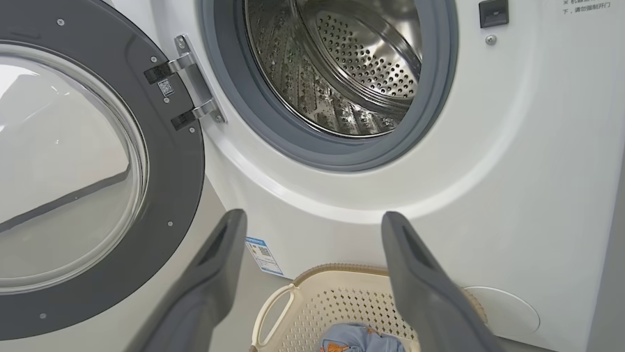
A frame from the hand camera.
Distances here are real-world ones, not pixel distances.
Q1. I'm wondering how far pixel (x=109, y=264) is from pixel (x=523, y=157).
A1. 0.530 metres.

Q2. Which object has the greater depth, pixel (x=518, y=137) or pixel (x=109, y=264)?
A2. Pixel (x=109, y=264).

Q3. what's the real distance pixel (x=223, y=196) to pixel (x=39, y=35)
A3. 0.368 metres.

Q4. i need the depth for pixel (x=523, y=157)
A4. 0.318 metres.

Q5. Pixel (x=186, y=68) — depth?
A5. 0.474 metres.

